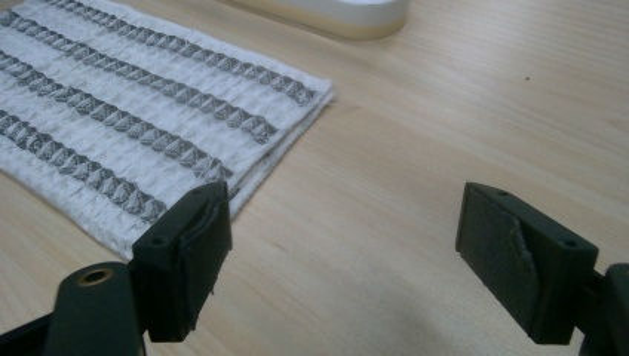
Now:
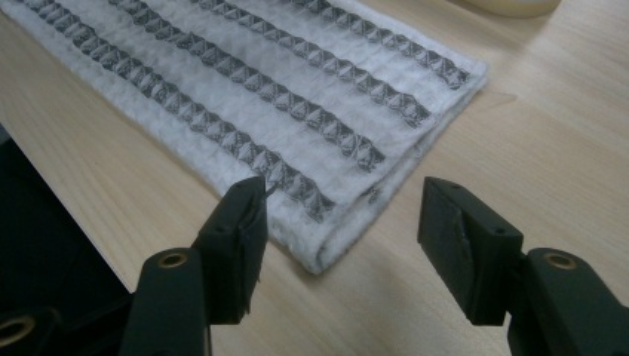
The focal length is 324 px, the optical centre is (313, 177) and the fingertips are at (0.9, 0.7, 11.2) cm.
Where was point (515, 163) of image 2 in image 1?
[355, 163]
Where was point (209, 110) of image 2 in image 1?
[79, 153]
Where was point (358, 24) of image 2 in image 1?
[223, 61]
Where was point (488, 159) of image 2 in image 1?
[332, 163]
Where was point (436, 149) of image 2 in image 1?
[286, 160]
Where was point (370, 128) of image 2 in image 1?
[222, 150]
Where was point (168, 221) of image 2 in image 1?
[33, 259]
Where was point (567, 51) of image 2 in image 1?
[409, 62]
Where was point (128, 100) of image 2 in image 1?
[2, 153]
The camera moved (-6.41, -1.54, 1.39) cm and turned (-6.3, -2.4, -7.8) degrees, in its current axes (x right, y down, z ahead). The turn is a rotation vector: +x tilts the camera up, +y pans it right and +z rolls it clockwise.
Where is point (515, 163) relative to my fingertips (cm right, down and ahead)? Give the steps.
Match in image 1: (355, 163)
Lens distortion: small
Corrected for the turn = (355, 163) rotated by (6.3, 2.4, 7.8) degrees = (373, 134)
Disparity in x = 373 - 515 = -142 px
Pixels from centre = 373 - 313 = 60 px
Depth = (focal length × move right - pixels from centre × move ahead) / disparity = (324 × (-6.41) - 60 × 1.39) / (-142) = (-2076.84 - 83.4) / (-142) = -2160.24 / (-142) = 15.2 cm
Right of the camera = (x - centre x) × depth / focal length = (515 - 313) × 15.2 / 324 = 9.5 cm
Down from the camera = (y - centre y) × depth / focal length = (163 - 177) × 15.2 / 324 = -0.7 cm
From the fingertips = (right, down, depth) - fingertips = (9.5, -0.7, 15.2) - (0.9, 0.7, 11.2) = (8.6, -1.4, 4.0) cm
Between the fingers? no
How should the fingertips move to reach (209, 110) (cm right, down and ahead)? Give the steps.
Match in image 1: (79, 153)
Lens distortion: small
Corrected for the turn = (79, 153) rotated by (6.3, 2.4, 7.8) degrees = (102, 87)
Disparity in x = 102 - 209 = -107 px
Pixels from centre = 102 - 313 = -211 px
Depth = (focal length × move right - pixels from centre × move ahead) / disparity = (324 × (-6.41) - (-211) × 1.39) / (-107) = (-2076.84 - (-293.29)) / (-107) = -1783.55 / (-107) = 16.7 cm
Right of the camera = (x - centre x) × depth / focal length = (209 - 313) × 16.7 / 324 = -5.4 cm
Down from the camera = (y - centre y) × depth / focal length = (110 - 177) × 16.7 / 324 = -3.5 cm
From the fingertips = (right, down, depth) - fingertips = (-5.4, -3.5, 16.7) - (0.9, 0.7, 11.2) = (-6.3, -4.2, 5.5) cm
Between the fingers? no
